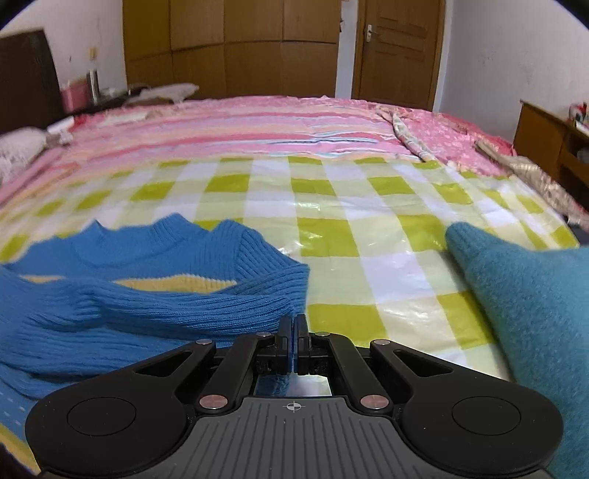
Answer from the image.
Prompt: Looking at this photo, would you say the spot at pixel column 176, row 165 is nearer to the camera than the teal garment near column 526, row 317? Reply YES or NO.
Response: NO.

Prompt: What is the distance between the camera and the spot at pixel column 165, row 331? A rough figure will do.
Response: 16 centimetres.

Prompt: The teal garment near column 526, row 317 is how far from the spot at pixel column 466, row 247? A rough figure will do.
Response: 9 centimetres.

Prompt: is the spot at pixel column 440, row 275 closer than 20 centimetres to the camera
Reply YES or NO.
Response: NO.

